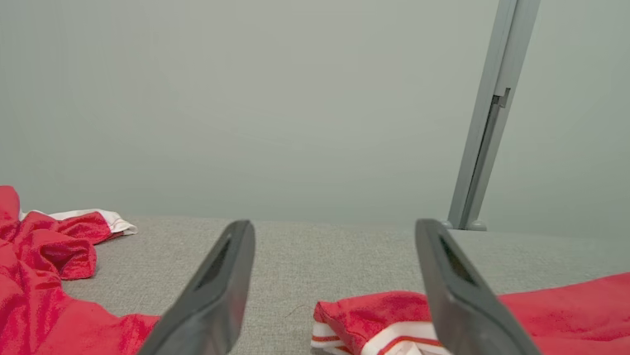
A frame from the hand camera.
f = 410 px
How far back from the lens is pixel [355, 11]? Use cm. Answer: I'd estimate 62.4 cm.
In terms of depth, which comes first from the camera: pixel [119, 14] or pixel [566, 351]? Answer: pixel [566, 351]
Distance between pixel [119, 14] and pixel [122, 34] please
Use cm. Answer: About 2.8 cm apart.
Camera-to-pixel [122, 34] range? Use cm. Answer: Estimated at 62.7 cm.
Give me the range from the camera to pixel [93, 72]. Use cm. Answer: Maybe 64.8 cm.
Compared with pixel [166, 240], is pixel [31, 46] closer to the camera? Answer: No.
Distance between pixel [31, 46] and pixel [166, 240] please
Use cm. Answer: Estimated: 43.4 cm.
